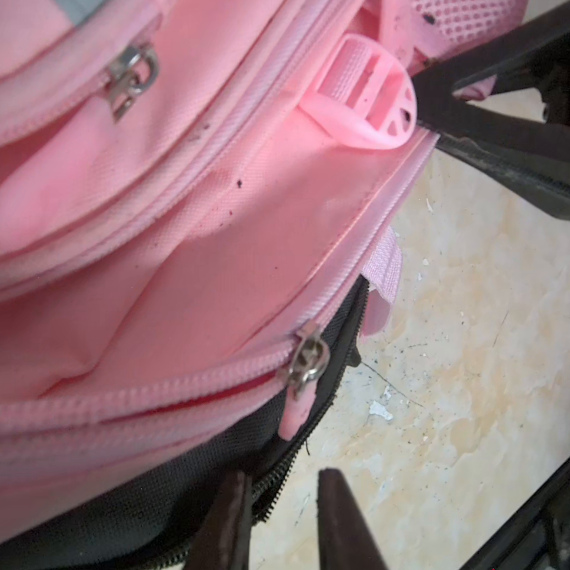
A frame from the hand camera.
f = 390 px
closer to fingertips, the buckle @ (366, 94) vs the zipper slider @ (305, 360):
the zipper slider
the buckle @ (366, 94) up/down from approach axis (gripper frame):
8.0 cm up
